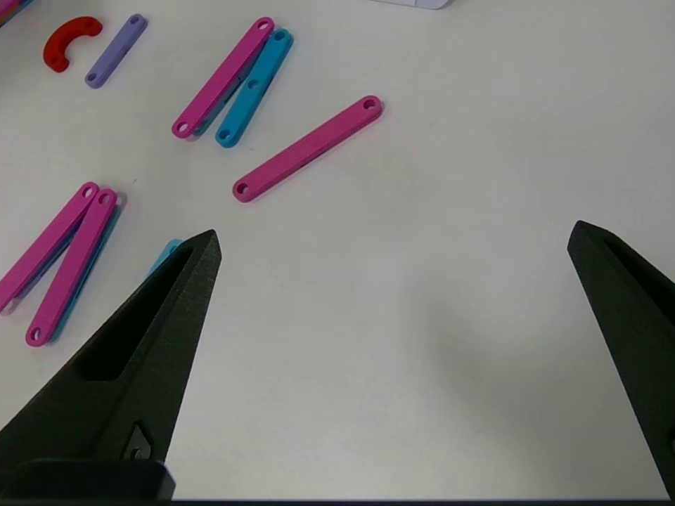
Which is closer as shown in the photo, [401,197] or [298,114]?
[401,197]

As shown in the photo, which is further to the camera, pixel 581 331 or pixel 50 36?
pixel 50 36

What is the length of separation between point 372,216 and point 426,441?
0.479 ft

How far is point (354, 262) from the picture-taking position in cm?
30.2

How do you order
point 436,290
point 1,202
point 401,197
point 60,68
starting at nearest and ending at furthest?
point 436,290 < point 401,197 < point 1,202 < point 60,68

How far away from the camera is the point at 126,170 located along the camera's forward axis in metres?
0.394

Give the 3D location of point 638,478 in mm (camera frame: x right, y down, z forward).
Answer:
(147, 110, 214)

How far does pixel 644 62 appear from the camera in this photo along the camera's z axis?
0.977 ft

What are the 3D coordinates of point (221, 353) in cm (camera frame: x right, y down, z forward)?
(-7.6, 6.6, 30.5)

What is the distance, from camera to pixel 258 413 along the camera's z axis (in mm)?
282

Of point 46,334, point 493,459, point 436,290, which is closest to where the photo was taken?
point 493,459

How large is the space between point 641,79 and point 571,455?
245mm

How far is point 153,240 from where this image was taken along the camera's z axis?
35.7 cm

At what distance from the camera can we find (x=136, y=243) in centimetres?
36.1

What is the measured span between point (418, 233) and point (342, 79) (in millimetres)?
150

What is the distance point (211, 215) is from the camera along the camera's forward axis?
13.75 inches

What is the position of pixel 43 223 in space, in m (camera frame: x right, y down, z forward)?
(-0.249, -0.025, 0.399)

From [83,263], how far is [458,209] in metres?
0.280

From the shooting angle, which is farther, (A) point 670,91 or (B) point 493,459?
(A) point 670,91

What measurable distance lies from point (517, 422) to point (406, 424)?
0.060 m

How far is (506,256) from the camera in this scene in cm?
27.5

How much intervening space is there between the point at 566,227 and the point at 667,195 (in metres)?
0.061

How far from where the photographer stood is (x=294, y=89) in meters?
0.375
